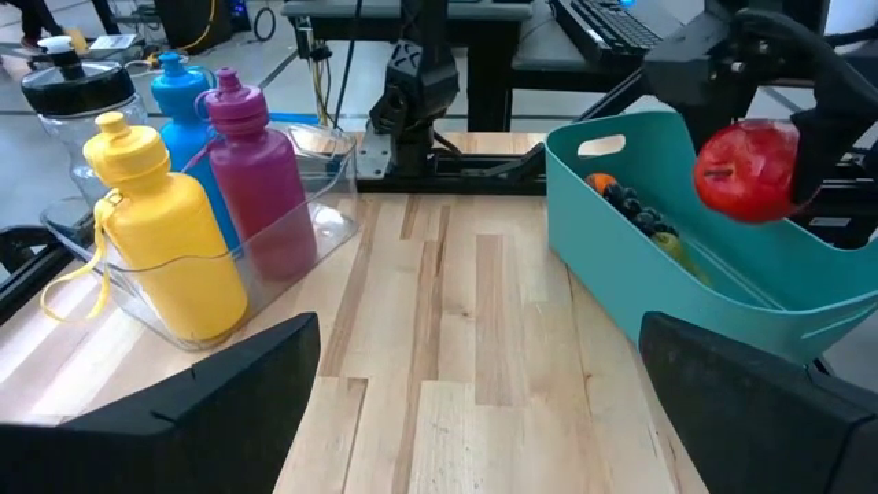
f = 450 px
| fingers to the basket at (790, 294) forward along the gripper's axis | 26.6 centimetres |
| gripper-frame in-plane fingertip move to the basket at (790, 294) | right by 30.4 centimetres; down by 11.7 centimetres |
